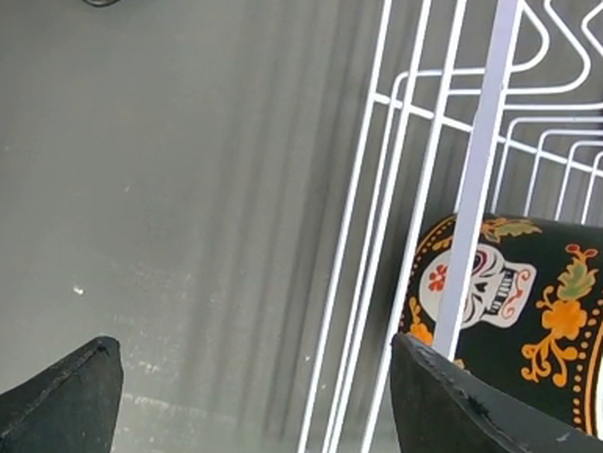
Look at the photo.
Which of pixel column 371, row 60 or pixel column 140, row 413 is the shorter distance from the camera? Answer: pixel column 140, row 413
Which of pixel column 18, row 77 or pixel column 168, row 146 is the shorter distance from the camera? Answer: pixel column 18, row 77
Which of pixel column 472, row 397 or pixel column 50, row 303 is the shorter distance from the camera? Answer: pixel column 472, row 397
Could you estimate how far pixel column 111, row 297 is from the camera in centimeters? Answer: 26.6 centimeters
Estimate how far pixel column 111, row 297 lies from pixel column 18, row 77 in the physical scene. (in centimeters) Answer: 9.9 centimeters
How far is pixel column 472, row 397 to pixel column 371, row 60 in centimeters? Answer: 25.5 centimeters
